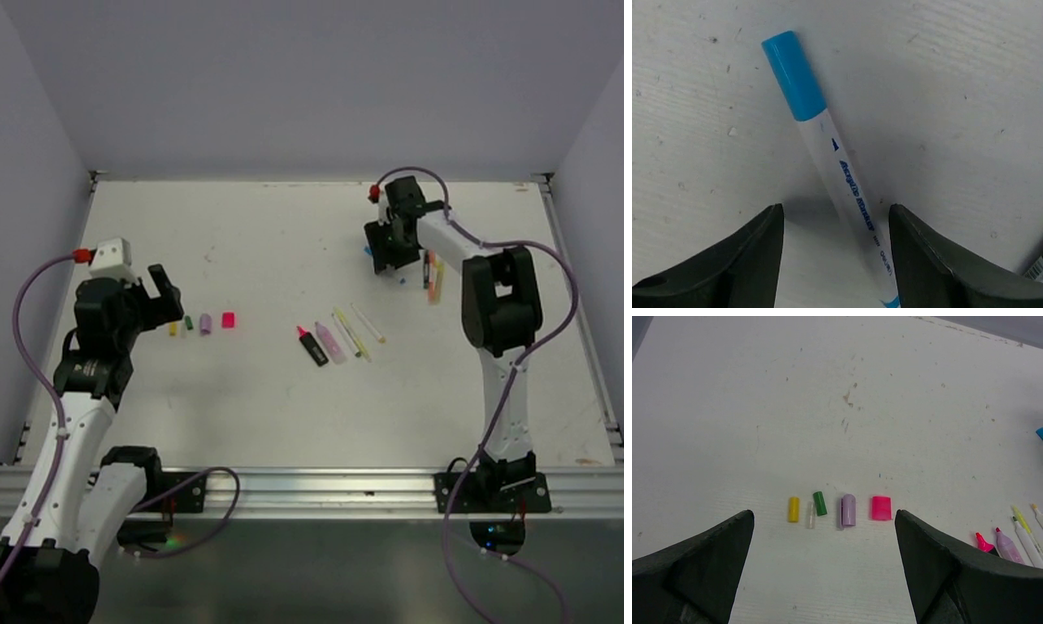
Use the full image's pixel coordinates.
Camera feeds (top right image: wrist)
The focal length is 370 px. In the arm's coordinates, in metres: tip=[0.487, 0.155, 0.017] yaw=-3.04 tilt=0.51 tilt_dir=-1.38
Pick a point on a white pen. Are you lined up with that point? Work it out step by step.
White pen: pixel (850, 192)
Going straight down, the gripper lands at: (835, 190)
Offset right in the image ≈ 0.005 m
Offset up in the image ≈ 0.002 m
Image right, in the arm's axes = (cos(yaw), sin(yaw)) = (cos(-3.04), sin(-3.04)) = (-0.995, -0.101)
Image up, in the arm's axes = (-sin(yaw), cos(yaw)) = (0.101, -0.995)
Move = offset right × image right + offset up × image up = 0.005 × (-0.995, -0.101) + 0.002 × (0.101, -0.995) = (-0.005, -0.002) m
New position = tip + move = (0.487, 0.155) + (-0.005, -0.002) = (0.482, 0.153) m
Length of the move = √((-0.005)² + (-0.002)²) = 0.005 m
Lined up (within 0.02 m)? 0.005 < 0.02, so yes
